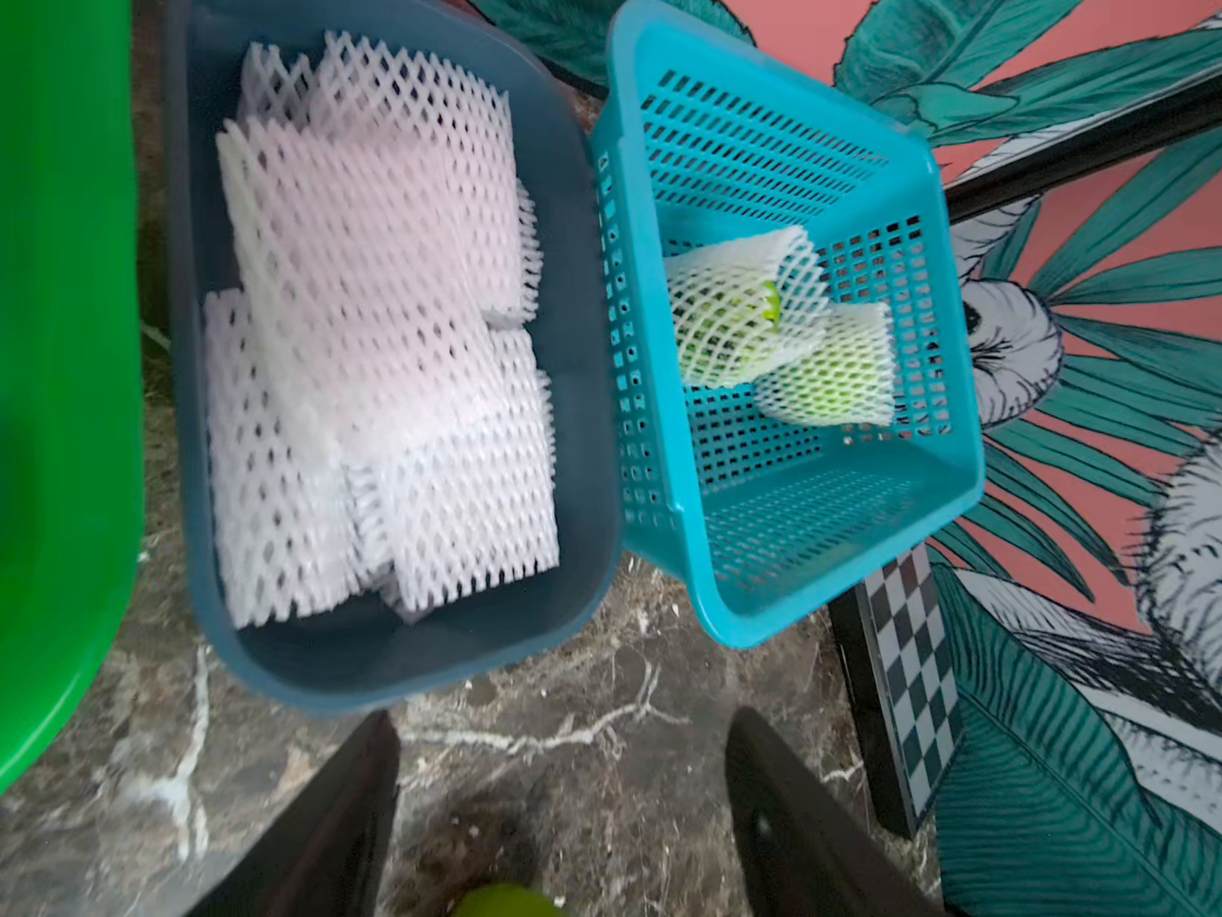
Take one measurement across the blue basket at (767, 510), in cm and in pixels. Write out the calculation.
True size: about 26.5 cm
Edge pixels: (767, 57), (812, 611)
Size in pixels = sqrt((812 - 767)^2 + (611 - 57)^2) = 556 px
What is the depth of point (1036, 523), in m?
0.52
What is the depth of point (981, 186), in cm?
53.5
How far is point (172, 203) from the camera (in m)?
0.15
